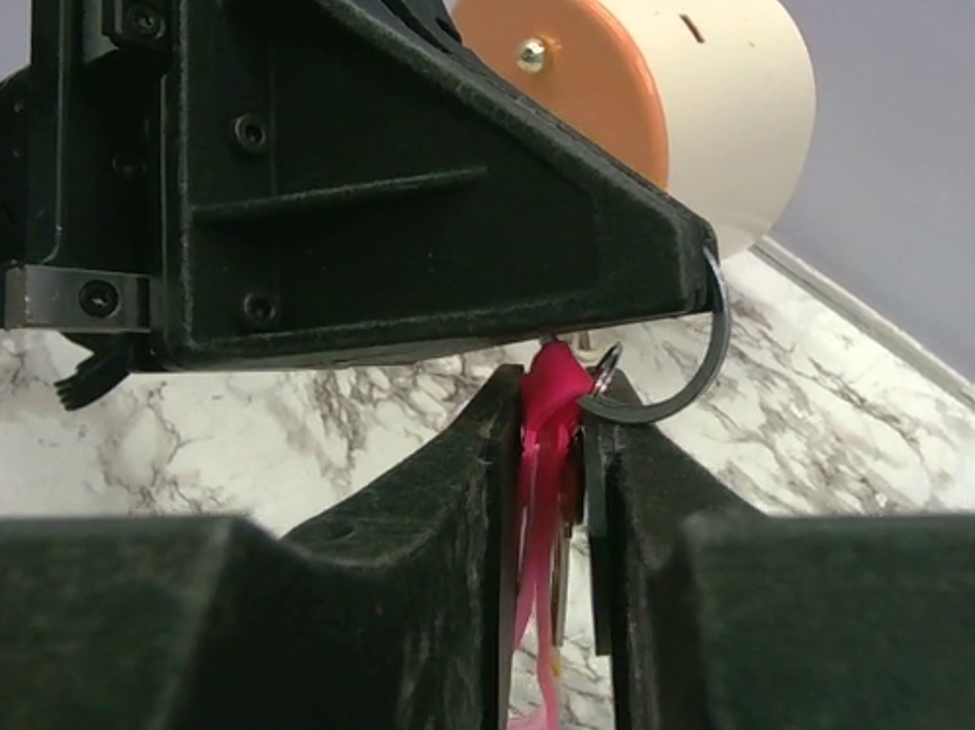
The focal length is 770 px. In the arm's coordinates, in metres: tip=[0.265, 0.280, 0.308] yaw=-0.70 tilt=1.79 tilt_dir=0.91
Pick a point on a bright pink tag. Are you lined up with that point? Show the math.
Bright pink tag: pixel (555, 384)
Spot straight below the gripper: below the picture
Error right in the picture ≈ -0.003 m
Error up in the picture ≈ -0.021 m (measured in the arm's xy plane; from this camera angle, the point appears above the landing spot)
Picture right, in the arm's axes = (cos(yaw), sin(yaw)) = (cos(-0.70), sin(-0.70)) = (0.765, -0.644)
Picture up, in the arm's axes = (-sin(yaw), cos(yaw)) = (0.644, 0.765)
Move = error right × picture right + error up × picture up = -0.003 × (0.765, -0.644) + (-0.021) × (0.644, 0.765) = (-0.016, -0.014) m
Target = tip + move = (0.265, 0.280) + (-0.016, -0.014) = (0.249, 0.266) m
Length of the move = √((-0.016)² + (-0.014)²) = 0.021 m
Lined up (within 0.02 m)? 0.021 ≥ 0.02, so no
